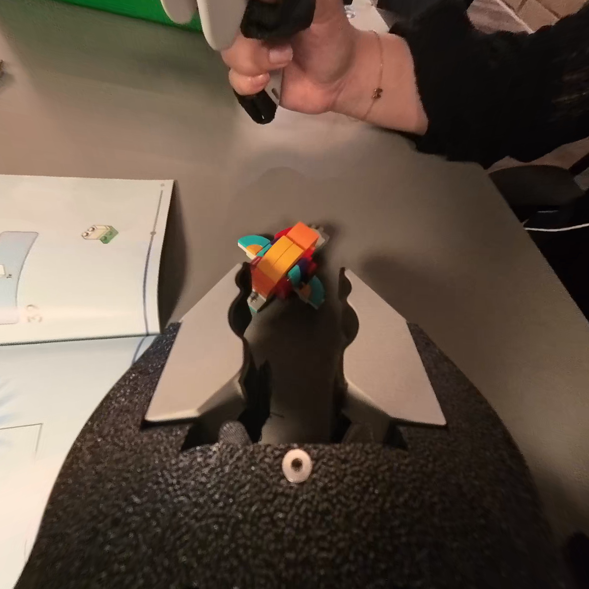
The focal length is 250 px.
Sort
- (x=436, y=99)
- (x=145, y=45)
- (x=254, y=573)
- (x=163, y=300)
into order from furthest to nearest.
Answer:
(x=145, y=45)
(x=436, y=99)
(x=163, y=300)
(x=254, y=573)

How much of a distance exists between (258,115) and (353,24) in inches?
12.70

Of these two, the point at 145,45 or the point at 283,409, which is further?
the point at 145,45

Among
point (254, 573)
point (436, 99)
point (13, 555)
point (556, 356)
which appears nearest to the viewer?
point (254, 573)

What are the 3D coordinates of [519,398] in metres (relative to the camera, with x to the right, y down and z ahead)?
(0.150, 0.069, 0.164)

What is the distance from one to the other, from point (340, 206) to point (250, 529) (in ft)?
0.685

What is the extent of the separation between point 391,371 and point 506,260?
0.713ft

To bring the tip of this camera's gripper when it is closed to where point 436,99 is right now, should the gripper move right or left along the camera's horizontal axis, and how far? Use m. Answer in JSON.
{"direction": "right", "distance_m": 0.129}

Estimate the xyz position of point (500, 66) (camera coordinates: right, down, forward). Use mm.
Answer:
(178, -197, 213)

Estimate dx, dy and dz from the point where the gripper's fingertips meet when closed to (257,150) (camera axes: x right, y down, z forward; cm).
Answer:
(-3.3, -11.4, 6.9)

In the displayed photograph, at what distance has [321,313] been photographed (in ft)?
0.548

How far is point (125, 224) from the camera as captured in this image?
0.159 metres

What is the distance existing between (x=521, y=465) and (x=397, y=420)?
26mm

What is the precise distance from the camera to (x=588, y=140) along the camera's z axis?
1.802 metres

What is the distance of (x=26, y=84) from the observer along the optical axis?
20.8 centimetres

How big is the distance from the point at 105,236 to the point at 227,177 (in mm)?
100

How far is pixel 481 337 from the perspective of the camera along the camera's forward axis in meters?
0.179

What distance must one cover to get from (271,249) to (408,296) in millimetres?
109

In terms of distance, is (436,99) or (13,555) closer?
(13,555)

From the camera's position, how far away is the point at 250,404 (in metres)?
0.137

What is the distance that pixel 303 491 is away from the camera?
0.046 metres

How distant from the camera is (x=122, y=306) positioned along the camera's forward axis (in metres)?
0.138

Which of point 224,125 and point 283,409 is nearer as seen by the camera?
point 283,409

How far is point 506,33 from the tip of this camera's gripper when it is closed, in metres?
0.287

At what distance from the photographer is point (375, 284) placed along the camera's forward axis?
18.4 cm

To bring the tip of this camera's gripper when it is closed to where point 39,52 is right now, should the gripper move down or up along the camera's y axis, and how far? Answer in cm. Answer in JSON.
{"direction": "up", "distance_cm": 20.6}

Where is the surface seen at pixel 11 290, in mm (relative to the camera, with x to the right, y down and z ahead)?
(-146, -2, 128)
